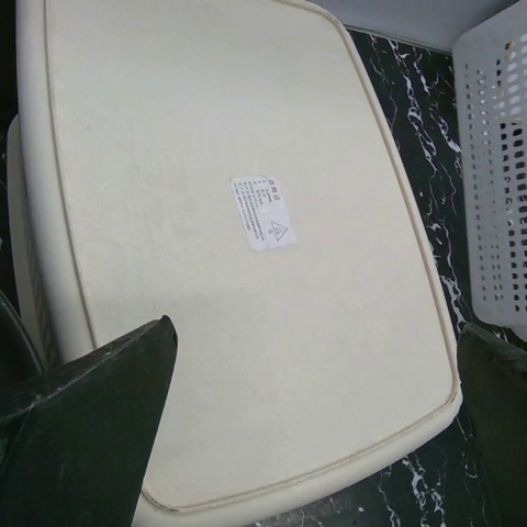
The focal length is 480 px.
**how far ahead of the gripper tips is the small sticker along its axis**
Approximately 5.4 in.

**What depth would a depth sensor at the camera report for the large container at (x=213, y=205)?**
About 10.7 in from the camera.

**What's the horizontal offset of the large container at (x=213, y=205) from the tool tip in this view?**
My estimate is 2.4 in to the left.

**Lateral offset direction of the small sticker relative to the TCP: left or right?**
left

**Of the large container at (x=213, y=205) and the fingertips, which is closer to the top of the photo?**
The large container at (x=213, y=205) is closer to the top edge than the fingertips.

